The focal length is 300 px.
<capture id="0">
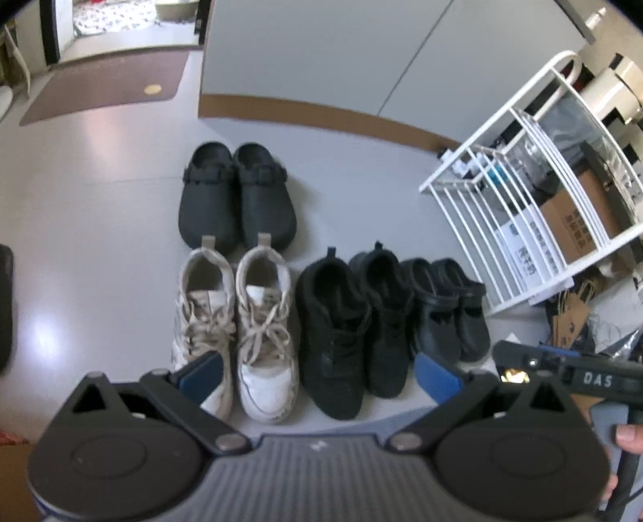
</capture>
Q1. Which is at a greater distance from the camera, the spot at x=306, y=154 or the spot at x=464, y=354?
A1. spot at x=306, y=154

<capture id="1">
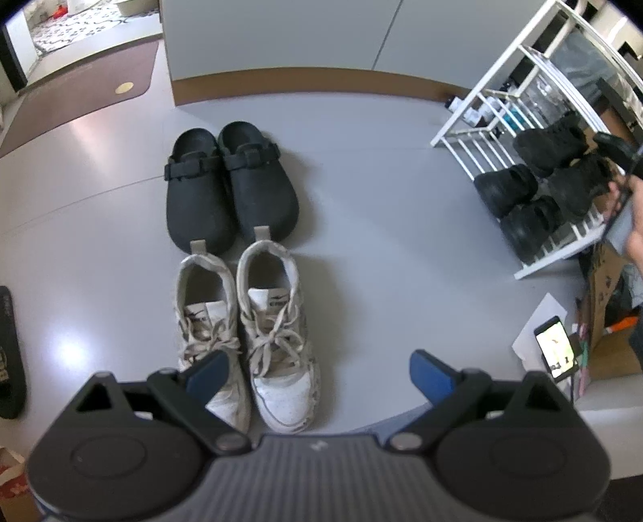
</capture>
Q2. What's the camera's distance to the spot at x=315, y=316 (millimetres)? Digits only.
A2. 506

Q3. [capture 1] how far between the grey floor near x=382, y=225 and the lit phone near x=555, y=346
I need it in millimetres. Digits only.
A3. 532

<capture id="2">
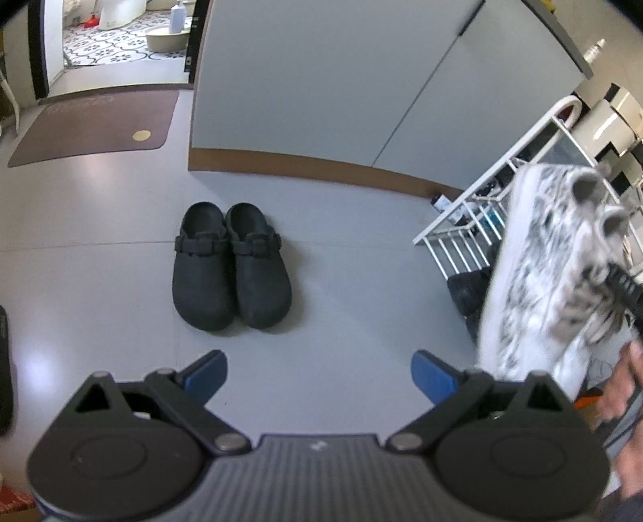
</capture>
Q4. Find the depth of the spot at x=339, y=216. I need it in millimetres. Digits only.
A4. 819

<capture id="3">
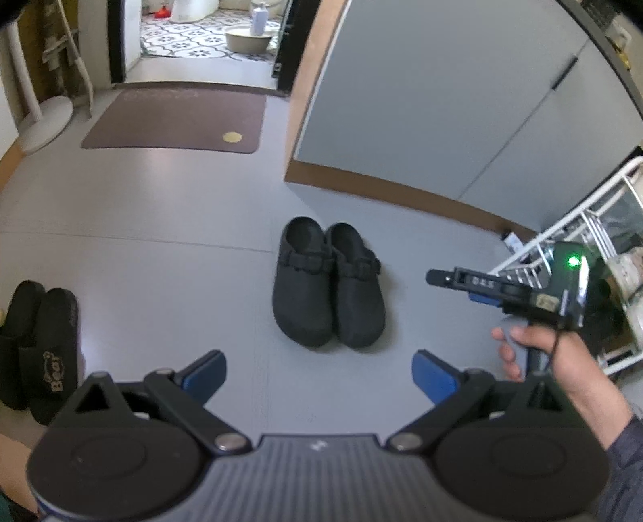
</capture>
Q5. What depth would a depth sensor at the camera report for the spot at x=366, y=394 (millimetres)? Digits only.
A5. 564

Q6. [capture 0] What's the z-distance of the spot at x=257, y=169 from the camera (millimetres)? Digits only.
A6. 558

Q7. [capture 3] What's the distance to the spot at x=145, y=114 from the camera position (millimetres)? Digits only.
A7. 798

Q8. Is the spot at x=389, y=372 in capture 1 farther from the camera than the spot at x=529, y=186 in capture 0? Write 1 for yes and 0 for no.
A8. 0

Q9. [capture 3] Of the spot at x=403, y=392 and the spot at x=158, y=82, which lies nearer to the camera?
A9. spot at x=403, y=392

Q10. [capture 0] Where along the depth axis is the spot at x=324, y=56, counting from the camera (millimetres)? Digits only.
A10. 601

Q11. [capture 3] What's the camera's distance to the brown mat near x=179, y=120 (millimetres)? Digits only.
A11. 818

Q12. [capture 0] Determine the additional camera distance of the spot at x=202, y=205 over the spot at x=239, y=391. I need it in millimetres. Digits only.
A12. 89

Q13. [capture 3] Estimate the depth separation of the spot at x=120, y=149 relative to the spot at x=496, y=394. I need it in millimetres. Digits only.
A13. 616

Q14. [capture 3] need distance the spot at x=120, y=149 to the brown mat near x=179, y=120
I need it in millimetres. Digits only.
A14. 220

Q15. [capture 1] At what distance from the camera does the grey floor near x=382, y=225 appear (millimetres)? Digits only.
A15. 601

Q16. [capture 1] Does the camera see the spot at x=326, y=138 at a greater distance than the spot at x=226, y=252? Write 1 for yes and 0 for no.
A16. 1

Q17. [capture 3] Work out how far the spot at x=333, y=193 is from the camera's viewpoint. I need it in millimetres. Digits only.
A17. 821

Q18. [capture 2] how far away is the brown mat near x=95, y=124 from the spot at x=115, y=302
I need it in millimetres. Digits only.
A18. 667

